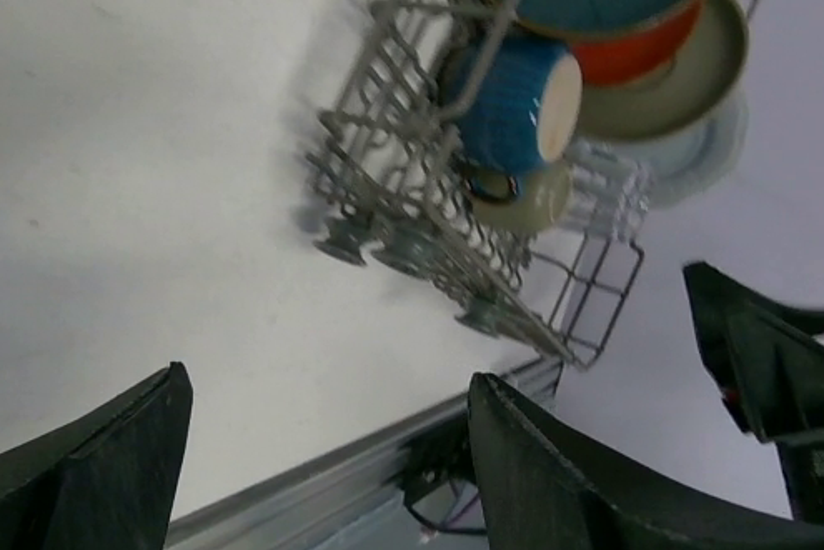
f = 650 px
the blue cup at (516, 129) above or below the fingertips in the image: Above.
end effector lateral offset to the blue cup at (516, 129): Right by 9.6 cm.
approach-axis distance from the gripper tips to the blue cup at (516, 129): 23.3 cm.
